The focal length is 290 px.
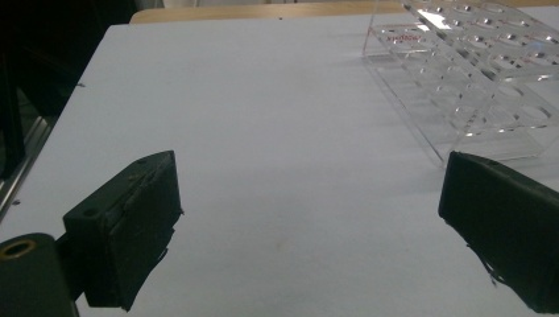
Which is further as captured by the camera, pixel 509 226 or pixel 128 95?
pixel 128 95

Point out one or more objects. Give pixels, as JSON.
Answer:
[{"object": "clear rack", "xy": [475, 79]}]

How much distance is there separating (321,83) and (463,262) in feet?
0.580

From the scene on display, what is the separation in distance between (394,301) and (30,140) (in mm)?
1362

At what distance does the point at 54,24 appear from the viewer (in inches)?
39.50

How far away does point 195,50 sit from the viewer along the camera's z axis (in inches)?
11.73

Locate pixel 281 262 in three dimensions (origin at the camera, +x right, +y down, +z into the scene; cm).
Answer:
(0.1, 5.4, 15.0)

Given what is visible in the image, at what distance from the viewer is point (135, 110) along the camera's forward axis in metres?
0.230

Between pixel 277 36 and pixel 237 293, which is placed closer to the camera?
pixel 237 293

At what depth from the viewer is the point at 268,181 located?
18.6cm

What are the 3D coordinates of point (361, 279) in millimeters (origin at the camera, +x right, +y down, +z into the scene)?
(42, 62, 145)

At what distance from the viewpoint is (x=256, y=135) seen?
0.214 m

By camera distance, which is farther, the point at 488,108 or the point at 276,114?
the point at 276,114

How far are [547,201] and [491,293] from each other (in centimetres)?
10.9

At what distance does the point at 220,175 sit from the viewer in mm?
188

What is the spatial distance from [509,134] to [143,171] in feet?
0.812

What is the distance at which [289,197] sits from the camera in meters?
0.178

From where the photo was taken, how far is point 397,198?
0.179 m
